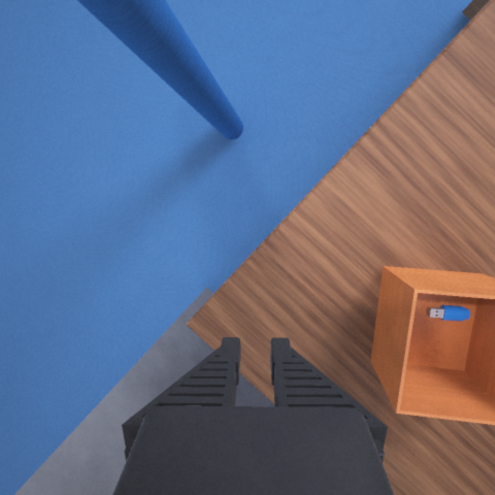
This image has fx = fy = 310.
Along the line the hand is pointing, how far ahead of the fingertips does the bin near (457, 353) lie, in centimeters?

About 10.6 cm

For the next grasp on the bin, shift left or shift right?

Right

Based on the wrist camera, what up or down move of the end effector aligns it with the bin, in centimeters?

8.6 cm down

